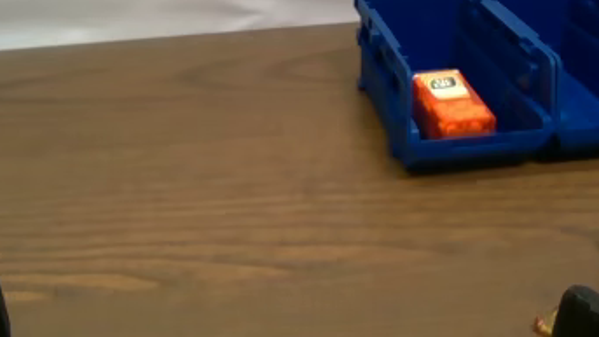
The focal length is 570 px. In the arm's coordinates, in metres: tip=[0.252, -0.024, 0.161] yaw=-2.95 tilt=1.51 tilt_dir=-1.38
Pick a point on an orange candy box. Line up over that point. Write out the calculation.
Orange candy box: pixel (453, 107)
Going straight down, the gripper lands: below the image
Error right in the image ≈ 0.104 m
Error up in the image ≈ 0.278 m
Image right, in the arm's axes = (cos(yaw), sin(yaw)) = (cos(-2.95), sin(-2.95)) = (-0.982, -0.190)
Image up, in the arm's axes = (-sin(yaw), cos(yaw)) = (0.190, -0.982)
Move = error right × image right + error up × image up = 0.104 × (-0.982, -0.190) + 0.278 × (0.190, -0.982) = (-0.049, -0.293) m
New position = tip + move = (0.252, -0.024) + (-0.049, -0.293) = (0.203, -0.317) m
Distance to move = √((-0.049)² + (-0.293)²) = 0.297 m
Lined up to begin with (within 0.02 m)? 0.297 ≥ 0.02, so no
